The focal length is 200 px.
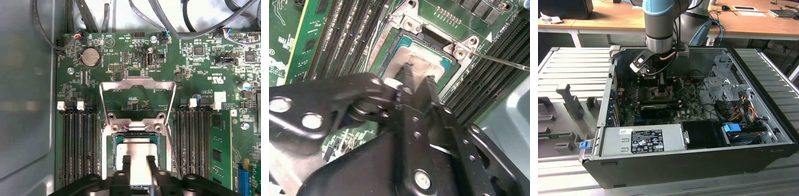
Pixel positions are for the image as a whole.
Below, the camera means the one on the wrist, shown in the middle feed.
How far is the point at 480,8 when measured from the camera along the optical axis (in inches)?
5.34

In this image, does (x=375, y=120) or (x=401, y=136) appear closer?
(x=401, y=136)

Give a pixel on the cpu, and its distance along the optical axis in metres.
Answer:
(422, 57), 0.156 metres

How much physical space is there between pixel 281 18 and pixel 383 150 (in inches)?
5.33

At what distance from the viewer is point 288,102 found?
68 mm

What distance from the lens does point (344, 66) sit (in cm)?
16.8

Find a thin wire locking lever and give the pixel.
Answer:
[514, 65]

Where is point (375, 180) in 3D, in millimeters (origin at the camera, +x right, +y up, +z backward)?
(-7, -25, -62)

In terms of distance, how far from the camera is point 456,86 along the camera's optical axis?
17.9 centimetres

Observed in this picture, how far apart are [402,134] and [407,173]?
19mm

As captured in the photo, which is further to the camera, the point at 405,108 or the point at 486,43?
the point at 486,43

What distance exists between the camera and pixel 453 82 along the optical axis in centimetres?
17.7

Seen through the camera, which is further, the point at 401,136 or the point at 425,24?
the point at 425,24

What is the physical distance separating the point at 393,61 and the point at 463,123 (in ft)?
0.321

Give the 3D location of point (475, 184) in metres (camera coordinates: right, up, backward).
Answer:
(0.027, -0.031, -0.071)

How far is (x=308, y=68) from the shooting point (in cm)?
16.4

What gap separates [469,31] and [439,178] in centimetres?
11.8

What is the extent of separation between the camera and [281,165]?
0.059 m

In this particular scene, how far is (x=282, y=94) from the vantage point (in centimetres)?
7.0
